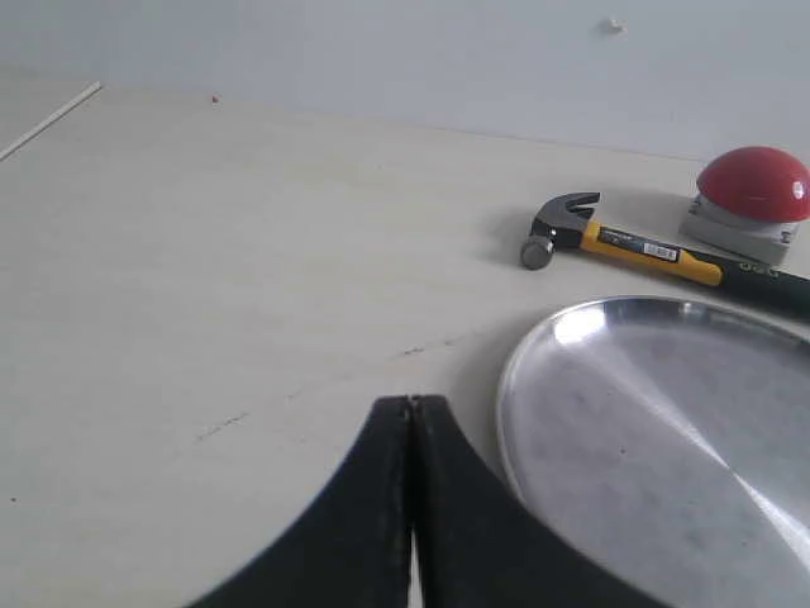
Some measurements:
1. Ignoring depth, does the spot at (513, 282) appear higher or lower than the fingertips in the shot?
Higher
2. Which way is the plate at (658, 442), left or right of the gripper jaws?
Right
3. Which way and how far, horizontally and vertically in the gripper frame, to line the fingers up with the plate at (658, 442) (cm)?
Right by 14.0 centimetres, then down by 13.6 centimetres
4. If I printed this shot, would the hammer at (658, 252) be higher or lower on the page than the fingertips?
Higher
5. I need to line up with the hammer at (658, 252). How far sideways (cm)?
Right by 19.5 centimetres
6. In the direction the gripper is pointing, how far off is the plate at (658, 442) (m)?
0.192 metres
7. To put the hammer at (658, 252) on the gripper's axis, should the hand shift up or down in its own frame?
Down
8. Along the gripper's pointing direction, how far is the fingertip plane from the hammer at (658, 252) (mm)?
357 millimetres
